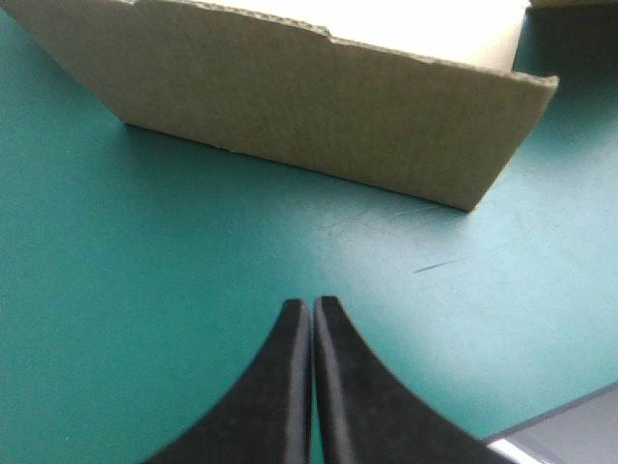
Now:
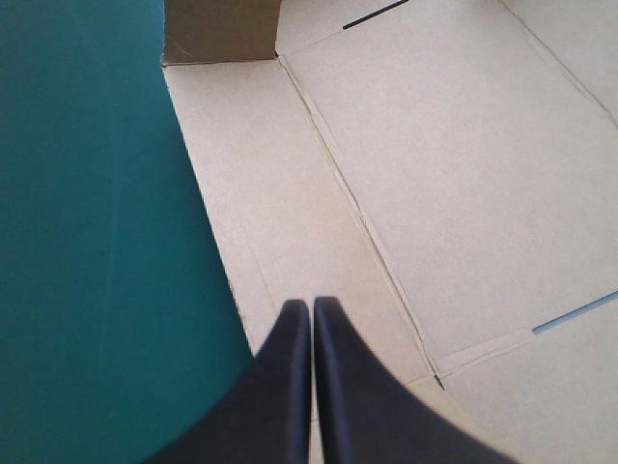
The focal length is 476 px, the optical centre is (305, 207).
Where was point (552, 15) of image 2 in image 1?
out of view
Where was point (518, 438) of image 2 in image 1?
[527, 366]
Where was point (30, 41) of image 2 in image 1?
out of view
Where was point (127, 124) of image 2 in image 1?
out of view
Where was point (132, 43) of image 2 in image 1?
out of view
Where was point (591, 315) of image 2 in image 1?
out of view
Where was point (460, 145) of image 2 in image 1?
out of view
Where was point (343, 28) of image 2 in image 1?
out of view
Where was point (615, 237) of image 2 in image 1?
out of view
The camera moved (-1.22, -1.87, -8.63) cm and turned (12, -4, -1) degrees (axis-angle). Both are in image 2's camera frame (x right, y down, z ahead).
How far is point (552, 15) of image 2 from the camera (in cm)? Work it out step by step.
Same point in image 1: out of view, so can't triangulate
Depth by eye ≈ 36.4 cm
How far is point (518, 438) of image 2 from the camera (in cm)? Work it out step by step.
Same point in image 1: (527, 366)
Lens distortion: small
Without the rotation = (527, 366) rotated by (-12, 4, 1) degrees = (591, 501)
Disparity in x = 591 - 518 = 73 px
Pixels from centre = 591 - 305 = 286 px
Depth = (focal length × move right - pixels from centre × move ahead) / disparity = (476 × (-1.22) - 286 × (-8.63)) / 73 = (-580.72 - (-2468.18)) / 73 = 1887.46 / 73 = 25.9 cm
